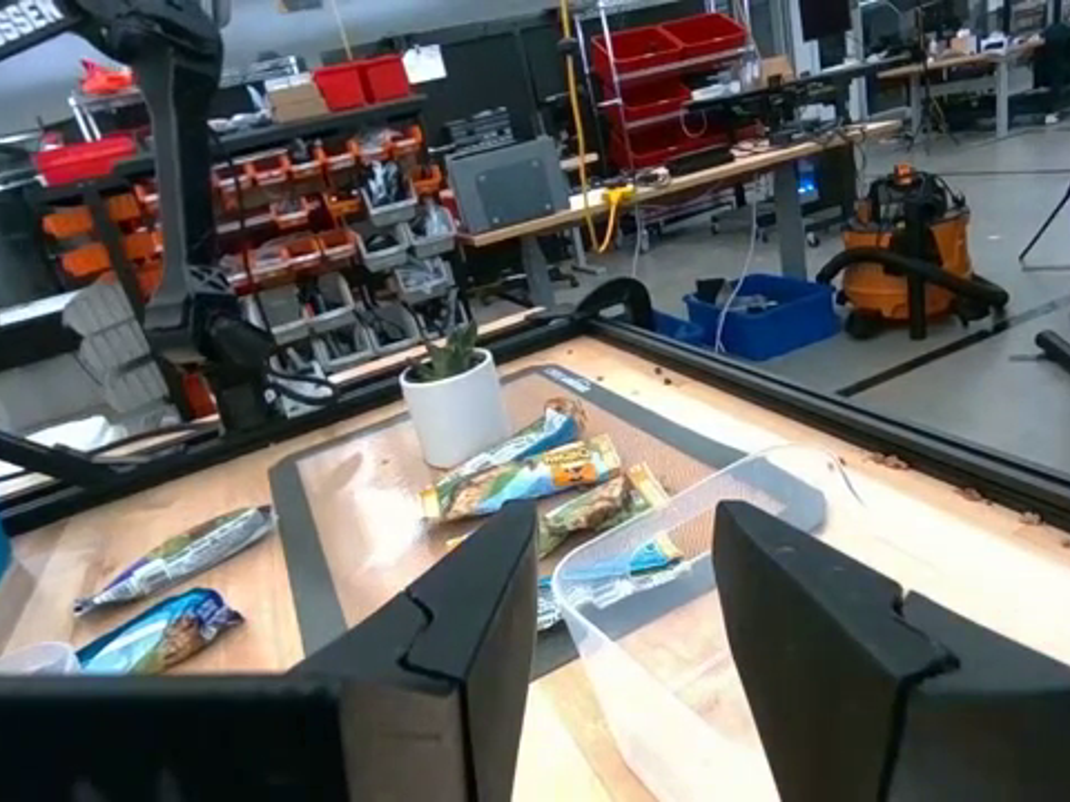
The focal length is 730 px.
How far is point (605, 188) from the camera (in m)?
2.513
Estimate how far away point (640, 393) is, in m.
0.620
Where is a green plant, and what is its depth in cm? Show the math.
Location: (453, 357)
Opposite edges: (413, 372), (474, 344)
Size in pixels = sqrt((474 - 413)^2 + (372 - 344)^2) = 67 px
Physical size: about 5.4 cm
Distance = focal length * physical size / size in pixels = 730 * 5.4 / 67 = 58.8 cm
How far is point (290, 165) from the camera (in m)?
2.092
